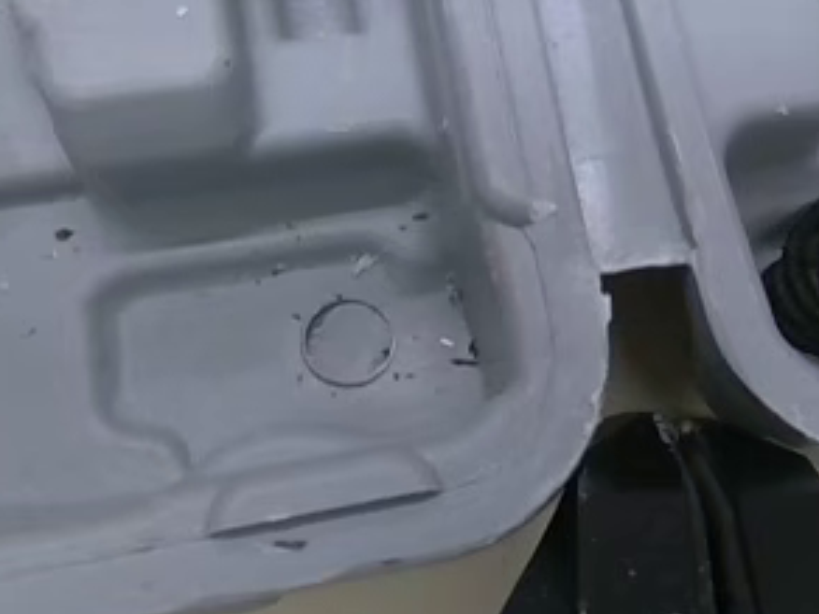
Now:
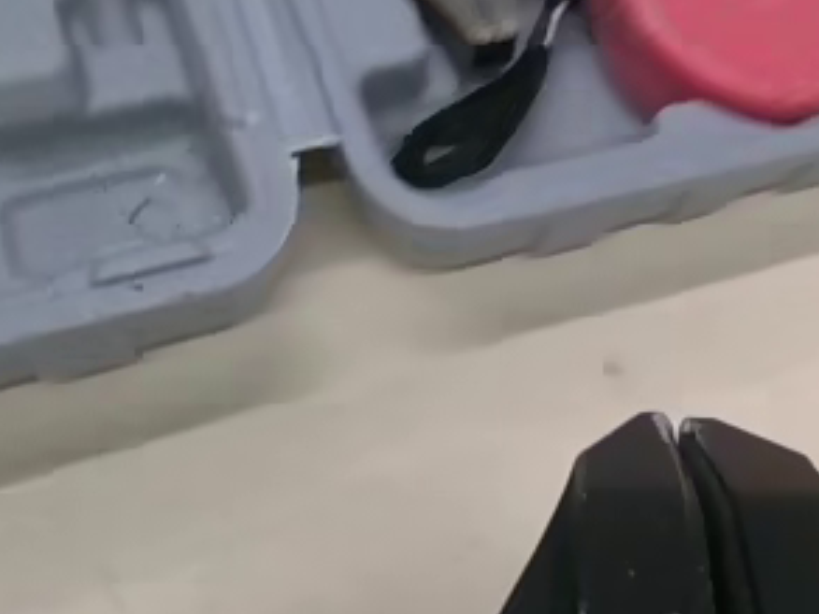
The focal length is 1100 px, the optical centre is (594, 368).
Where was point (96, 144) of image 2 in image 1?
[265, 202]
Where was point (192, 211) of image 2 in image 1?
[412, 334]
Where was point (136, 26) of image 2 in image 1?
[352, 0]
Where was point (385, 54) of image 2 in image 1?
[775, 87]
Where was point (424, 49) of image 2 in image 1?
out of view
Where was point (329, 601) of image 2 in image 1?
out of view
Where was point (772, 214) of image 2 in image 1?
out of view
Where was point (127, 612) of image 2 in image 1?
out of view
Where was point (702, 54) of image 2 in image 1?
out of view
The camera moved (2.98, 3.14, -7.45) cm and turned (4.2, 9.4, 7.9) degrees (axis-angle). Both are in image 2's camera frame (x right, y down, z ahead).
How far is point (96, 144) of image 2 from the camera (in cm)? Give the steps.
Match in image 1: (265, 202)
Lens distortion: small
Corrected for the turn = (265, 202) rotated by (-4.2, -9.4, -7.9) degrees = (44, 338)
Parallax in y = 338 - 144 = 194 px
Pixels from centre = 338 - 368 = -30 px
Depth = (focal length * move down - pixels from centre * move ahead) / parallax = (1100 * 3.14 - (-30) * (-7.45)) / 194 = (3454 - 223.5) / 194 = 3230.5 / 194 = 16.7 cm
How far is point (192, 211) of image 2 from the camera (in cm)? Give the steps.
Match in image 1: (412, 334)
Lens distortion: small
Corrected for the turn = (412, 334) rotated by (-4.2, -9.4, -7.9) degrees = (222, 454)
Parallax in y = 454 - 211 = 243 px
Pixels from centre = 454 - 368 = 86 px
Depth = (focal length * move down - pixels from centre * move ahead) / parallax = (1100 * 3.14 - 86 * (-7.45)) / 243 = (3454 - (-640.7)) / 243 = 4094.7 / 243 = 16.9 cm
